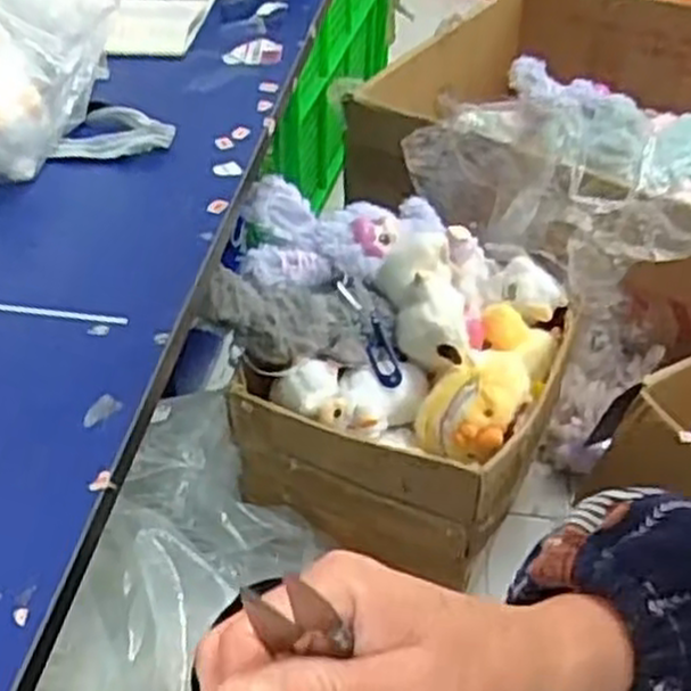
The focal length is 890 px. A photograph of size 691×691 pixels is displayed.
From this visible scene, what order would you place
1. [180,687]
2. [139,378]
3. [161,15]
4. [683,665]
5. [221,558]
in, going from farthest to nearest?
[221,558]
[161,15]
[180,687]
[139,378]
[683,665]

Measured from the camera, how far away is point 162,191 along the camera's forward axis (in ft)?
1.734

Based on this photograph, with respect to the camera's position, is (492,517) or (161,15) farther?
(492,517)

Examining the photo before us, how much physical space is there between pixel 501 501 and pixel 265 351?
25.7cm

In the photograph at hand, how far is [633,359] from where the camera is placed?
3.460 feet

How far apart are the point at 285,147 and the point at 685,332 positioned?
0.610 m

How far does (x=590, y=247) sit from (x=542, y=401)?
0.142 metres

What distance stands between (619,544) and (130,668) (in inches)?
15.64

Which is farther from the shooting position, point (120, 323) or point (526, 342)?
point (526, 342)

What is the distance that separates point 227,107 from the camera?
60.3cm

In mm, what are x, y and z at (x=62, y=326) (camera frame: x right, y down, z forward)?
(-144, -10, 439)

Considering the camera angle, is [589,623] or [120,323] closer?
[589,623]

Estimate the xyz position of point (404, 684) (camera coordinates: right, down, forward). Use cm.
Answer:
(1.6, 9.6, 25.1)

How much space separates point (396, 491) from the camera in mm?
813

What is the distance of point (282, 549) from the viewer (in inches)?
31.25

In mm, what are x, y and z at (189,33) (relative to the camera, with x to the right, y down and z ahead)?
(-122, -239, 695)

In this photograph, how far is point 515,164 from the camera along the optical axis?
0.933 m

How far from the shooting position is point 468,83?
140.2 cm

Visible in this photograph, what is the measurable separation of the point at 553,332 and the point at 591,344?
13.9 cm

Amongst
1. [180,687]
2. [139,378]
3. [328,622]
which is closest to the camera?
[328,622]

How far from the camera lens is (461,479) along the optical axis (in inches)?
30.66

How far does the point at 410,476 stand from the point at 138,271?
395mm

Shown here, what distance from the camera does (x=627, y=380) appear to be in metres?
1.059
